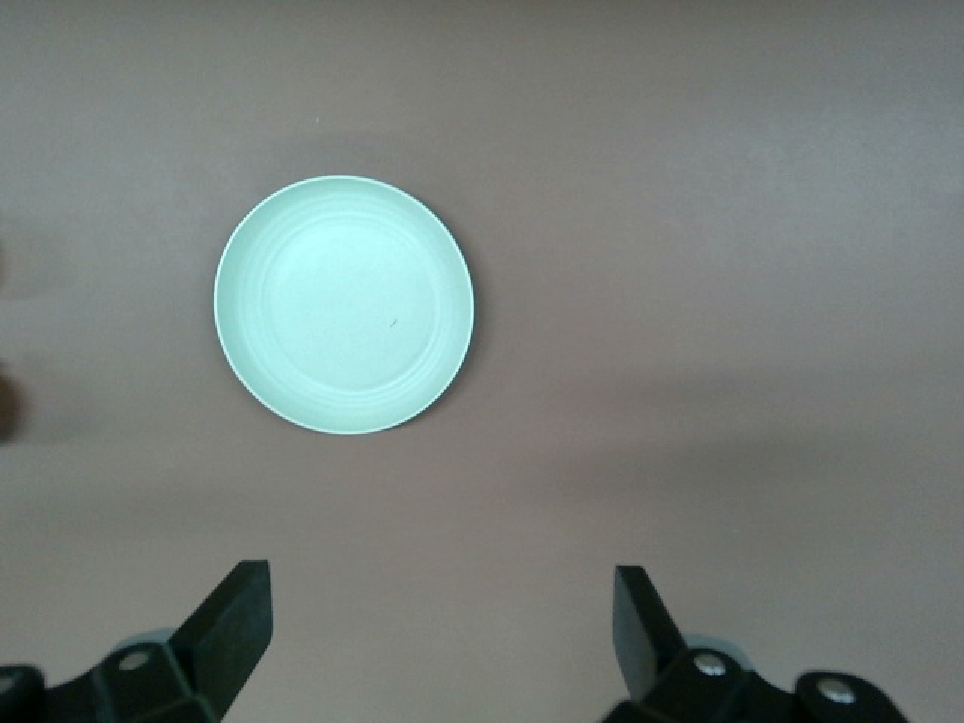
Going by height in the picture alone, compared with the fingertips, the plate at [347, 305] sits higher.
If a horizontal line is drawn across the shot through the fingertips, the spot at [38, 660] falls below it.
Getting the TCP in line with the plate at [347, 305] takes 111 mm left and 70 mm up.
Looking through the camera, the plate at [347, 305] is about 529 mm away.
